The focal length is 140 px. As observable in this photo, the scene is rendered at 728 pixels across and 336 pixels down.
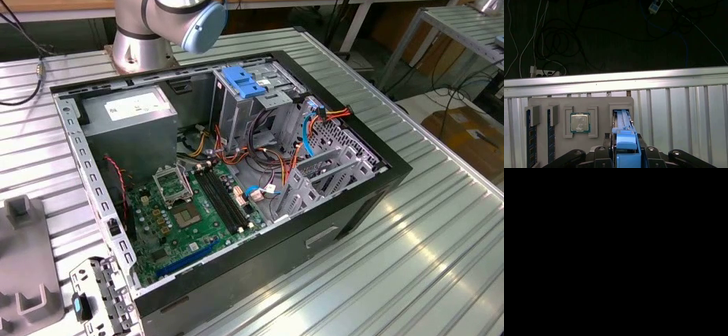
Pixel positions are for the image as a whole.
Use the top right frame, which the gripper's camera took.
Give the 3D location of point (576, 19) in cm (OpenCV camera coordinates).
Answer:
(-31.4, -53.4, 109.8)

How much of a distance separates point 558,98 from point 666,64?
1.02 m

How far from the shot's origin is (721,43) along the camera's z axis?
1.14 m

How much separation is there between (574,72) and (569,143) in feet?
2.92

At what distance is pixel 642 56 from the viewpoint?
3.657 ft

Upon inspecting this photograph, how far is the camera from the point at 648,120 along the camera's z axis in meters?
0.28

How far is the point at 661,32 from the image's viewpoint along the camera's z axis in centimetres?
112.0

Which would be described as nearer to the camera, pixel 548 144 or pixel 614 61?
pixel 548 144

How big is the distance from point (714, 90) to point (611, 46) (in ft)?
3.01

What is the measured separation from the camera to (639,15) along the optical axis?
1.11 metres

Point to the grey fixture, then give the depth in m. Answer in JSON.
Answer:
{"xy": [543, 103], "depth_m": 0.270}

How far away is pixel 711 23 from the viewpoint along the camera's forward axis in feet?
3.71

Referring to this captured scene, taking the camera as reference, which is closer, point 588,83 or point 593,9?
point 588,83

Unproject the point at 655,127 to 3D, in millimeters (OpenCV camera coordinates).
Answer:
(80, 86, 281)

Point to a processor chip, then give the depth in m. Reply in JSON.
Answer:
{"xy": [580, 122], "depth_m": 0.259}

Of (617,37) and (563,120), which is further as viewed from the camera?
(617,37)

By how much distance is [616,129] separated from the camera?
14.7cm

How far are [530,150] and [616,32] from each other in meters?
1.03

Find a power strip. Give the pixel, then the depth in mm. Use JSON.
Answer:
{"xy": [544, 73], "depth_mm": 1086}

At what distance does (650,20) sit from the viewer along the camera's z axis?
3.660 feet

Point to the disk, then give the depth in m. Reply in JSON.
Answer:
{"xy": [622, 120], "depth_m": 0.188}
